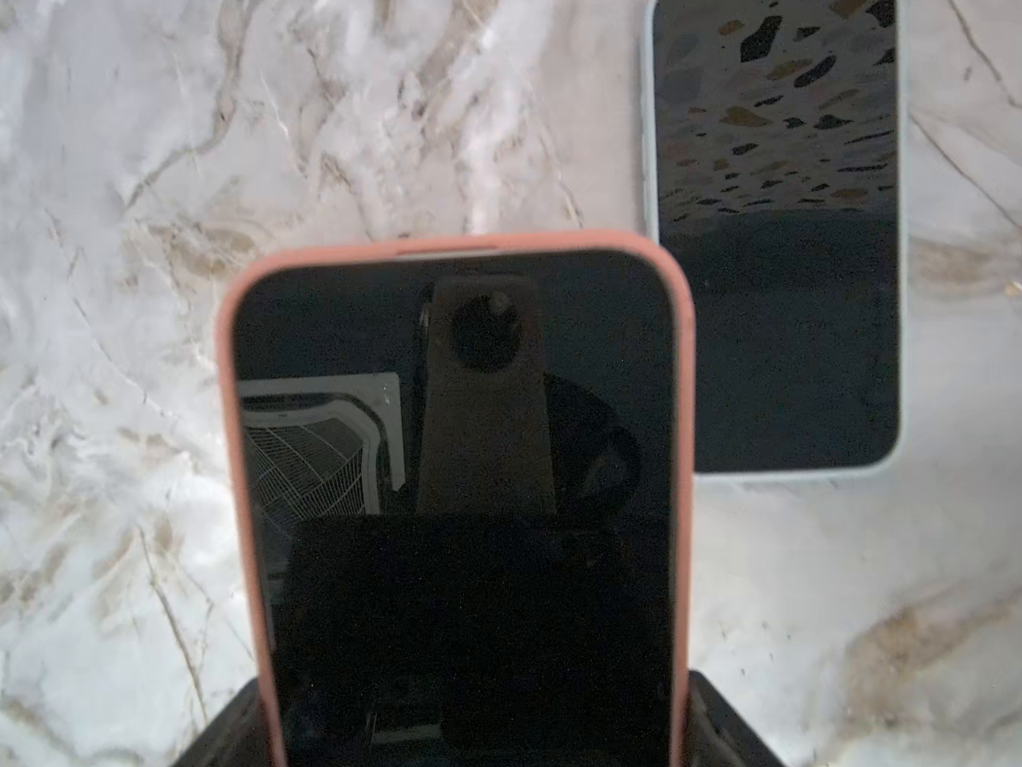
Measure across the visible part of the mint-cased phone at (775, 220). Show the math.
Actual size ≈ 7.5 cm
Edge pixels: (644, 220), (901, 220)
Size in pixels = 901 − 644 = 257 px
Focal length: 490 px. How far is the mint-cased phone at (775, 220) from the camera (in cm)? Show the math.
Depth = focal length × actual size / size in pixels = 490 × 7.5 / 257 = 14.3 cm
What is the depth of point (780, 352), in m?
0.155
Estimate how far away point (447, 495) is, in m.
0.081
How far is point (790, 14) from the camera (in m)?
0.149
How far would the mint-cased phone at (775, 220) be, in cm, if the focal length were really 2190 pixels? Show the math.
Depth = focal length × actual size / size in pixels = 2190 × 7.5 / 257 = 63.9 cm
